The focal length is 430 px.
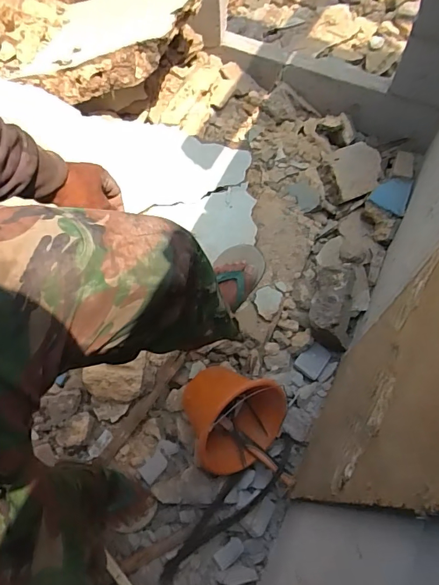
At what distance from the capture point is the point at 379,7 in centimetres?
194.2

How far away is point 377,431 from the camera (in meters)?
0.546

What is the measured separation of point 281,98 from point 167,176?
2.006ft

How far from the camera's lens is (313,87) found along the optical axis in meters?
1.554

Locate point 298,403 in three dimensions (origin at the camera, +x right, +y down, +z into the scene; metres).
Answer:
(0.220, 0.308, 1.186)

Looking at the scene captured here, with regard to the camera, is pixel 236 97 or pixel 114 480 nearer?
pixel 114 480

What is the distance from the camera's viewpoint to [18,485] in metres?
0.466

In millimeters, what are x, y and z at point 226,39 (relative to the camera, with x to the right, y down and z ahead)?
(27, -940, 1591)

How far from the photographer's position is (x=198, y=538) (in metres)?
1.041

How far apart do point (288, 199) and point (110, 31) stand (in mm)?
850

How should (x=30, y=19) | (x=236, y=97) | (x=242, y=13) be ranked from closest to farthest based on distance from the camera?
(x=30, y=19) → (x=236, y=97) → (x=242, y=13)

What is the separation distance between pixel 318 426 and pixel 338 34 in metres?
1.635

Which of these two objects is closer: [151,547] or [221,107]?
[151,547]

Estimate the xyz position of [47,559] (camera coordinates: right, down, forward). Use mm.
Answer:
(-210, 325, 520)

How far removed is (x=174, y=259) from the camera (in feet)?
1.684

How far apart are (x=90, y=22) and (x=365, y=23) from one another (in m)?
1.169

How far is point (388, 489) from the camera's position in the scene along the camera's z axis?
418 mm

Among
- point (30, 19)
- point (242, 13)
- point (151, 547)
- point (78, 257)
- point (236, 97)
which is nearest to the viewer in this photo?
point (78, 257)

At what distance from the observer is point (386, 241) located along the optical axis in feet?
4.555

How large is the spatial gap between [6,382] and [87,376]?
0.777 meters

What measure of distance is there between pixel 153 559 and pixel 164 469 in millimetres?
208

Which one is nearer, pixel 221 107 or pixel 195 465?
pixel 195 465

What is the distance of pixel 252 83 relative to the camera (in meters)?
1.570
